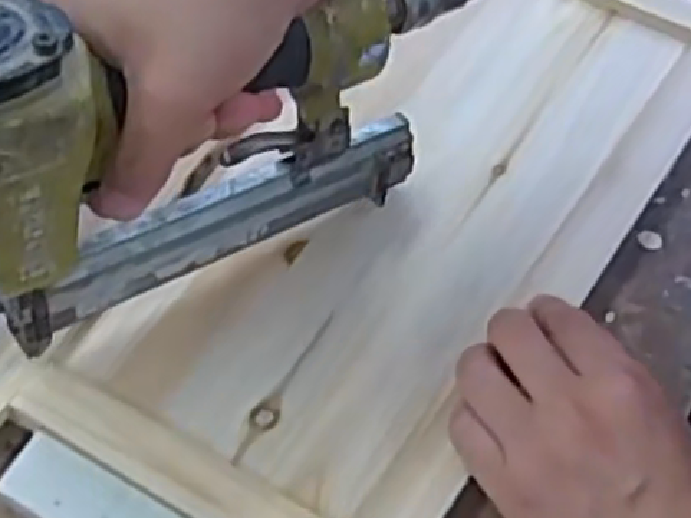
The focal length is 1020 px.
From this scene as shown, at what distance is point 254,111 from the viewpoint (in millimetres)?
394

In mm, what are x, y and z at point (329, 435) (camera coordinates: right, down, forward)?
(-7, 78, 448)

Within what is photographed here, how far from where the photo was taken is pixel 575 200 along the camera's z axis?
1.802ft

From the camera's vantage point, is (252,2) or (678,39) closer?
(252,2)

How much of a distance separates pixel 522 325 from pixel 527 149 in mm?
151

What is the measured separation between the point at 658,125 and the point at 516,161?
91 mm

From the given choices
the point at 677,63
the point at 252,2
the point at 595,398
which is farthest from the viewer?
the point at 677,63

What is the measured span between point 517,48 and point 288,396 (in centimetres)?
28.2

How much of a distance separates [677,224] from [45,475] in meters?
0.345

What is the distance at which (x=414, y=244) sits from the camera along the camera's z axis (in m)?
0.520

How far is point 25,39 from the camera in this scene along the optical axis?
1.067 feet

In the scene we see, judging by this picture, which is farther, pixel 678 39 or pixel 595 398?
pixel 678 39

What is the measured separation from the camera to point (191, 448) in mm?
438

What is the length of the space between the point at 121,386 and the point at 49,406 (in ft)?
0.105

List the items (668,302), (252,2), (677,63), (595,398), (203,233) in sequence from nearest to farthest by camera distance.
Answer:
(252,2), (595,398), (203,233), (668,302), (677,63)

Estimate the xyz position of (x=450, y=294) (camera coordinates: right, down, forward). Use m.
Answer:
(0.051, 0.018, 0.501)

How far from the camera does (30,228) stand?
0.356 metres

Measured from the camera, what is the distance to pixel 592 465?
1.282 ft

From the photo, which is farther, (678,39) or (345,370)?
(678,39)

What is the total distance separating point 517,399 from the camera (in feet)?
1.346

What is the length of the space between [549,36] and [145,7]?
0.346 metres

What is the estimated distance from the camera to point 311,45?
1.336 ft

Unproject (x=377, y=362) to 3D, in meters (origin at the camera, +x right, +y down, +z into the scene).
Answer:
(0.015, 0.048, 0.471)
